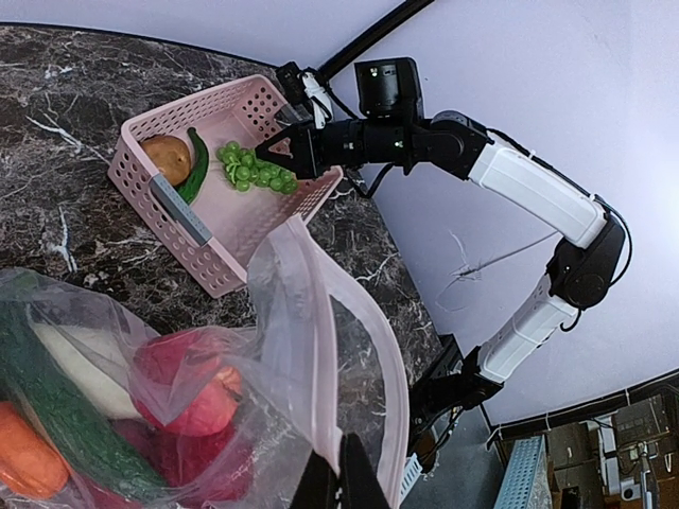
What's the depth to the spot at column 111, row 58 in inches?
15.6 in.
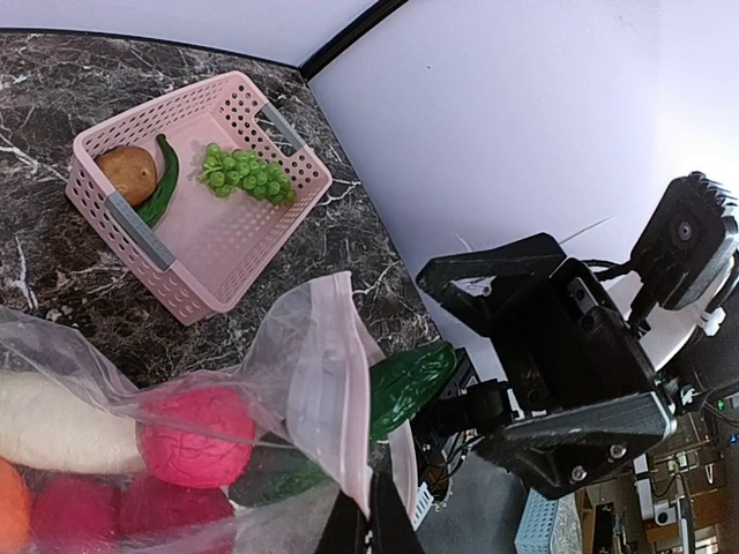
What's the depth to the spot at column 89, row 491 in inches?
7.1 in.
